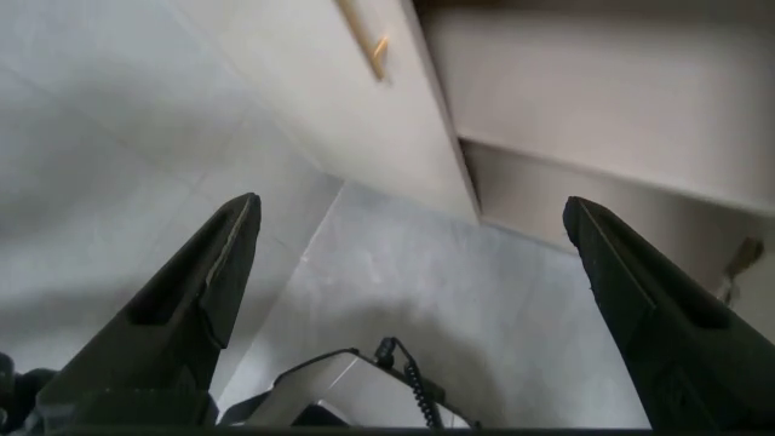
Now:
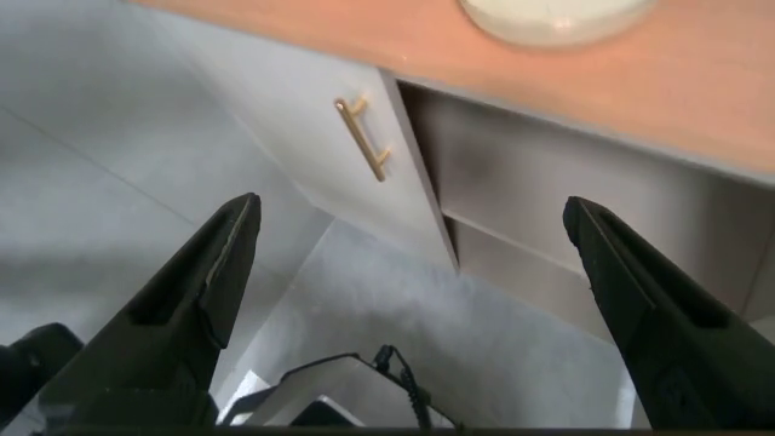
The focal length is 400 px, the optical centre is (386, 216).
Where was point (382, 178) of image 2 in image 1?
[385, 81]
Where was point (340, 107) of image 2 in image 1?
out of view
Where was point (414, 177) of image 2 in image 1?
[422, 75]
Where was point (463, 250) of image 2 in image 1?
[484, 196]
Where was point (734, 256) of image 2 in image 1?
out of view
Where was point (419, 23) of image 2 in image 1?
out of view
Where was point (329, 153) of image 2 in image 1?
[325, 72]
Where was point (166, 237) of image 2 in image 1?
[161, 200]
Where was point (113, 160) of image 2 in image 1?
[92, 107]
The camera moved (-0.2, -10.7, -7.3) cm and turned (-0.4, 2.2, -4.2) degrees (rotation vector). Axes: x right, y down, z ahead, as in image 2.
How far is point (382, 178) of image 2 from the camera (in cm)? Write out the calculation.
Same point in image 1: (385, 81)
Lens distortion: small
With the camera's turn undone = (385, 81) rotated by (0.4, -2.2, 4.2) degrees = (380, 78)
Disparity in y = 78 - 178 = -100 px
Pixels from centre = 78 - 216 = -138 px
Depth = (focal length * move down - pixels from centre * move ahead) / disparity = (400 * (-10.7) - (-138) * (-7.3)) / (-100) = (-4280 - 1007.4) / (-100) = -5287.4 / (-100) = 52.9 cm
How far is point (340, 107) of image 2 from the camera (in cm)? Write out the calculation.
Same point in image 1: out of view, so can't triangulate
Depth by eye ≈ 41.5 cm
